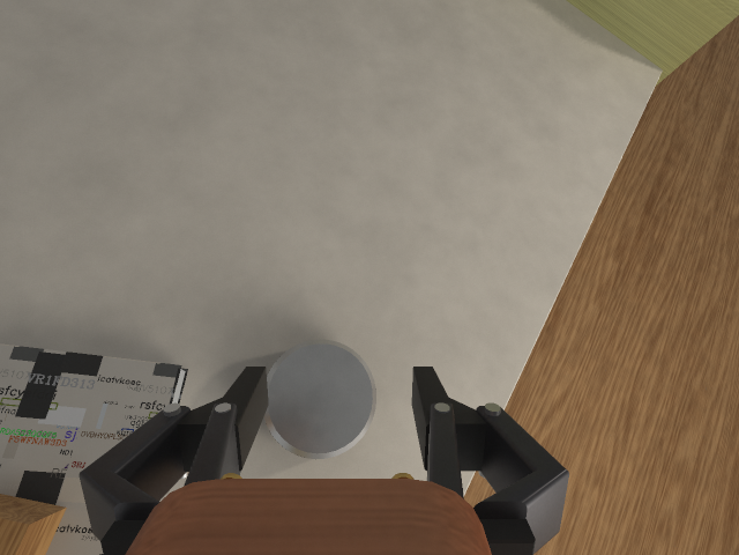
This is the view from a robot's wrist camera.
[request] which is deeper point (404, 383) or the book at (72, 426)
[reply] Point (404, 383)
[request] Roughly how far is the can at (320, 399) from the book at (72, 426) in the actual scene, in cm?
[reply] 16.1 cm
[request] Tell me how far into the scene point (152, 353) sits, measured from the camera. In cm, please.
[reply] 31.1 cm
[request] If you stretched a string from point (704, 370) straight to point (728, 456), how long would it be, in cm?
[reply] 23.5 cm
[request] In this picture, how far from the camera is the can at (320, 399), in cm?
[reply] 29.4 cm
